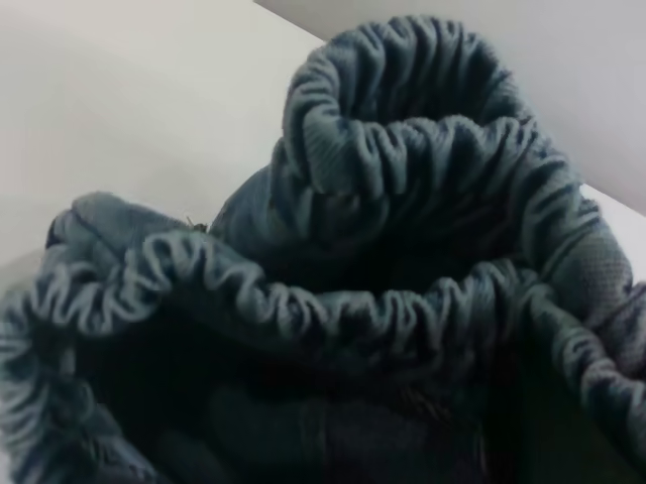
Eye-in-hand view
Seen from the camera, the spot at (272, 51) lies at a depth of 47.1 centimetres.
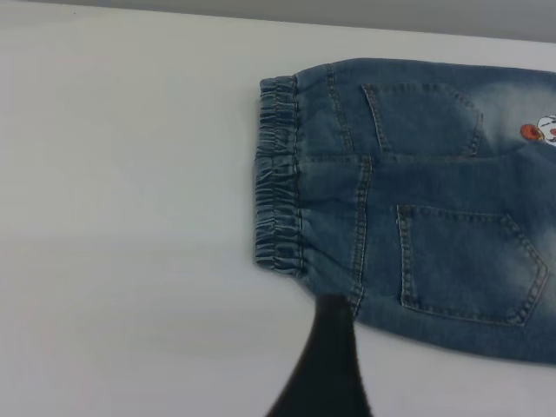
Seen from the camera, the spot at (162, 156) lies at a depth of 55.0 centimetres.
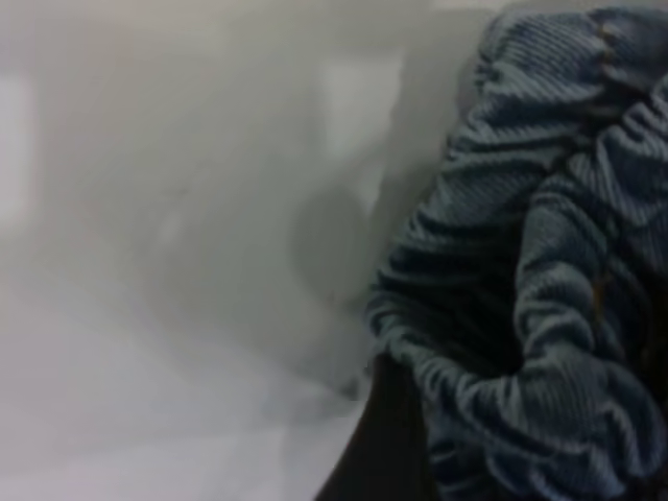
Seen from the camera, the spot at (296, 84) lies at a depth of 12.2 centimetres.
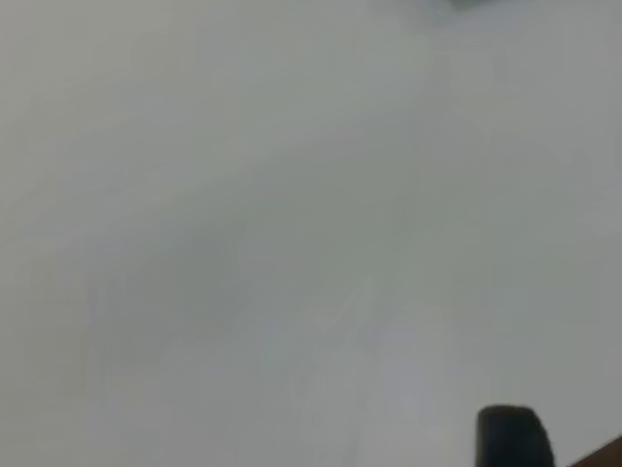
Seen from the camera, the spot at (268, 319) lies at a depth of 39.7 centimetres.
